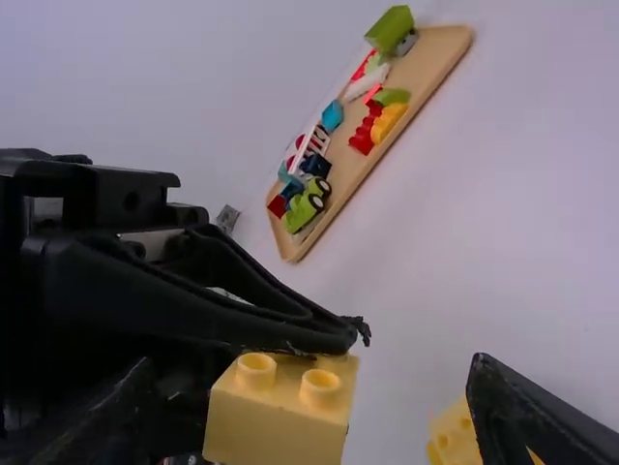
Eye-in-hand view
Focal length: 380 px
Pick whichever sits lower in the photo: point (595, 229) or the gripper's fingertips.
the gripper's fingertips
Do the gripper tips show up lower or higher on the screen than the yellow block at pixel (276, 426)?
higher
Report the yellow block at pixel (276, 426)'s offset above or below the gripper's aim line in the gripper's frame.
down 4 mm
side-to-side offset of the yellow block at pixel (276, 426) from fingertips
left 9 mm
